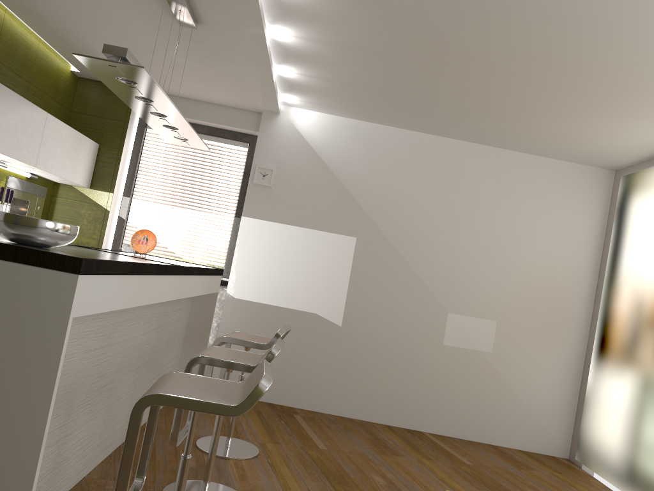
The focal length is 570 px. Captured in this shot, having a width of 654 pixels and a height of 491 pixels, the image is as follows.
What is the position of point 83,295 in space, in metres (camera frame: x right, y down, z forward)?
(-0.81, 0.17, 1.89)

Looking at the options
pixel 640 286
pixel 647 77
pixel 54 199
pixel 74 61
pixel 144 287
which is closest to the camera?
pixel 144 287

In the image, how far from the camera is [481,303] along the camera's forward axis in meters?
5.32

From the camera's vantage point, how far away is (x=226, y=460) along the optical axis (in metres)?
3.50

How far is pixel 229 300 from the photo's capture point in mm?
5253

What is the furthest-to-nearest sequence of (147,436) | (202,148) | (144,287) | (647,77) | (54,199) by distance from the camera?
1. (54,199)
2. (202,148)
3. (647,77)
4. (144,287)
5. (147,436)

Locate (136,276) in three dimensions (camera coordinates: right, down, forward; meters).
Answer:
(-0.82, 0.13, 2.43)

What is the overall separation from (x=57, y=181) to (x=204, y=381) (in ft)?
12.4

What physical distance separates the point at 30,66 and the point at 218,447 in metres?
3.36

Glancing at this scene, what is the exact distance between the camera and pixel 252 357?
9.78 ft

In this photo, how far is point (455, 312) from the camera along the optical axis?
5308 mm

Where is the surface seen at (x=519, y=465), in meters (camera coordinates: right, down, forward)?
(1.61, 1.83, 4.72)

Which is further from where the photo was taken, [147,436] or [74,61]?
[74,61]

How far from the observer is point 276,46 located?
3.98 m

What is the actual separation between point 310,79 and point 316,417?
2.88m

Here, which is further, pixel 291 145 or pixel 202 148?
pixel 291 145

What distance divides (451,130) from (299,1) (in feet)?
7.55

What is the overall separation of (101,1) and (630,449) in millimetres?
4923

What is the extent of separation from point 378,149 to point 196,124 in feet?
5.96

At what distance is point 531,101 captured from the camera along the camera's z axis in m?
4.10

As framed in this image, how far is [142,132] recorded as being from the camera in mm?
5585

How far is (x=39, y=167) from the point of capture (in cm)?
437

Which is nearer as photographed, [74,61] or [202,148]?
[202,148]
